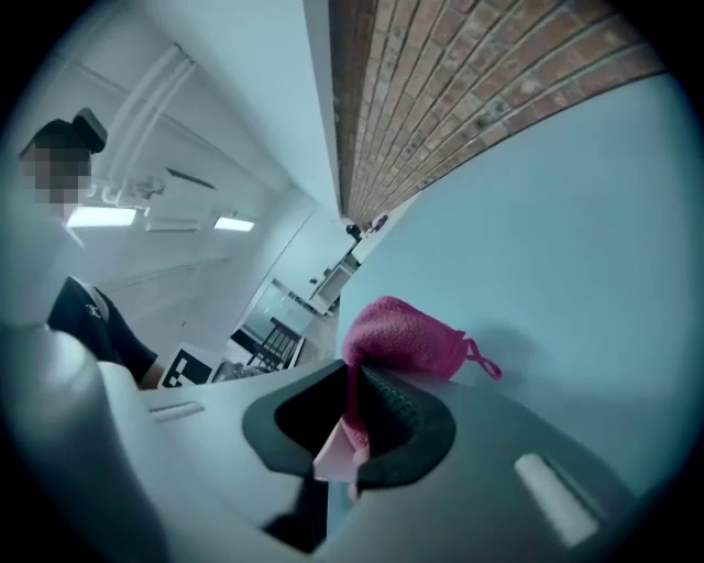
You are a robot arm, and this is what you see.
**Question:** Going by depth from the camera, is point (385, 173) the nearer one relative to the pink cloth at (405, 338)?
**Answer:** no

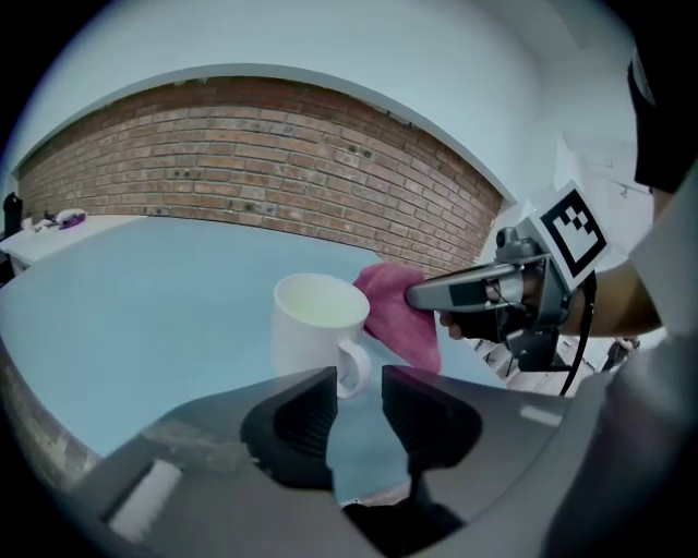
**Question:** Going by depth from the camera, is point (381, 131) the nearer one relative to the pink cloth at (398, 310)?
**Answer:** no

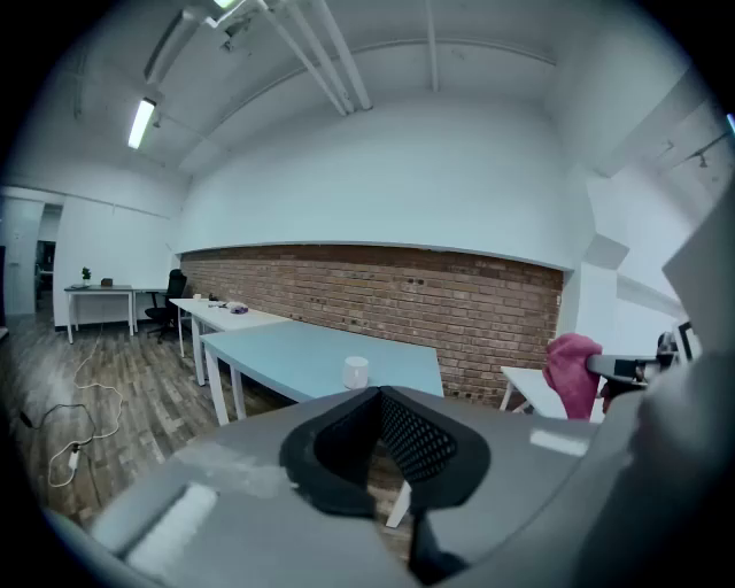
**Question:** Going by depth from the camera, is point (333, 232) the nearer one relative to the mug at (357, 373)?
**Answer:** no

